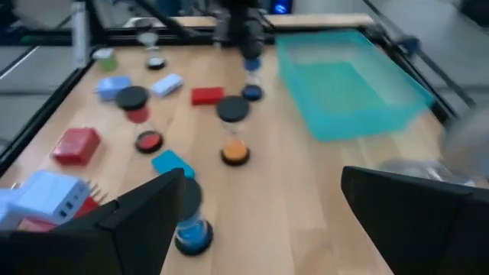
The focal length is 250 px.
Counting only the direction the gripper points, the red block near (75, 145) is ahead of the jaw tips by 25.0 cm.
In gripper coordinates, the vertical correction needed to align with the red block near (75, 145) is 8.9 cm down.
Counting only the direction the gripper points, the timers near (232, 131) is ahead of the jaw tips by 22.2 cm.
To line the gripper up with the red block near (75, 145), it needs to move 26.7 cm left.
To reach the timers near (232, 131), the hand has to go left.
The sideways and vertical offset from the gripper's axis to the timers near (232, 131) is 2.6 cm left and 5.6 cm down.
